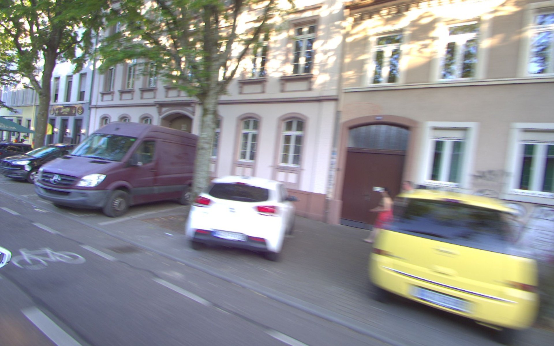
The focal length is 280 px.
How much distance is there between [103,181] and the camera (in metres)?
6.87

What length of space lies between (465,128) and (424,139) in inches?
43.9

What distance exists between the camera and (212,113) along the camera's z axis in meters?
7.43

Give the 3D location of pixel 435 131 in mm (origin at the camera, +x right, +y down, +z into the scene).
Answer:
(4950, -1509, 8981)

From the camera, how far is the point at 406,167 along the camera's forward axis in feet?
30.3

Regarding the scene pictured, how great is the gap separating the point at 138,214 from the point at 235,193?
14.4 ft

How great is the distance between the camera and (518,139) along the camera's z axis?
7.82m

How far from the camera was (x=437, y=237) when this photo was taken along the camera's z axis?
3329mm

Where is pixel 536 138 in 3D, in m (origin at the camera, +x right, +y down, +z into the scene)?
(7.03, -1.11, 7.74)

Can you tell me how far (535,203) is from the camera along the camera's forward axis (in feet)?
24.8

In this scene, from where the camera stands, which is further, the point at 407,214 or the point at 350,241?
the point at 350,241

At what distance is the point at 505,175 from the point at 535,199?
90cm

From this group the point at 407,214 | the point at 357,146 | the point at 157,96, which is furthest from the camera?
the point at 157,96

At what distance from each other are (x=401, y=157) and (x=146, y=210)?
8.39 m

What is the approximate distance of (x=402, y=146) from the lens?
374 inches

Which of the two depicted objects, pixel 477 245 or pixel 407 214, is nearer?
pixel 477 245

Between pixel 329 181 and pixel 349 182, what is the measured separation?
0.74 metres

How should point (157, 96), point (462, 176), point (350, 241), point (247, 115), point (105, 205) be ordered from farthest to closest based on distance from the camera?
point (157, 96) → point (247, 115) → point (462, 176) → point (350, 241) → point (105, 205)

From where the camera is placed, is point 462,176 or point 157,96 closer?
point 462,176

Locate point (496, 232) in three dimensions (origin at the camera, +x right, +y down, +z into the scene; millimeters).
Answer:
(2392, 543, 3119)

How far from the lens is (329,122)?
1056 centimetres

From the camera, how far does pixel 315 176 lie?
1079 centimetres

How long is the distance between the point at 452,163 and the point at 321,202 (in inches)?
174
